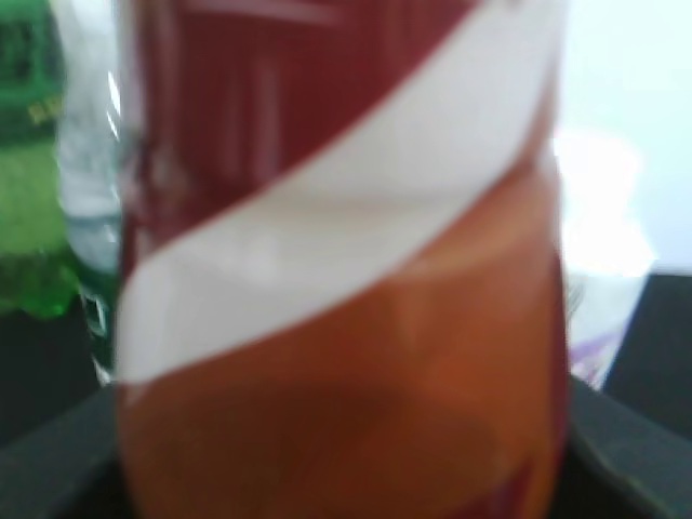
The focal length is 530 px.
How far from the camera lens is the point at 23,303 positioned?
19.5 centimetres

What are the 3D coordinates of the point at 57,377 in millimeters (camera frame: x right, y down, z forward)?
(-92, 44, 169)

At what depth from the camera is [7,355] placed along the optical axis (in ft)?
0.573

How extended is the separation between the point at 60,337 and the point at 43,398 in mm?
27

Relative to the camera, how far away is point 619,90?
0.942 feet

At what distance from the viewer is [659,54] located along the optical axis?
11.00 inches

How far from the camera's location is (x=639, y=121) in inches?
11.49

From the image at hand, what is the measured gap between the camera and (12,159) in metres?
0.201

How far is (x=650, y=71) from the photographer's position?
0.283 m

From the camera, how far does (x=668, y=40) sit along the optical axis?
27.7cm

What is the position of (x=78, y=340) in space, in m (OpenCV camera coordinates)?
(-0.093, 0.035, 0.185)

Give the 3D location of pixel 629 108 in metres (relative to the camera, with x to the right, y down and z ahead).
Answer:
(0.152, -0.071, 0.290)

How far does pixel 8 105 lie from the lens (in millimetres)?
195
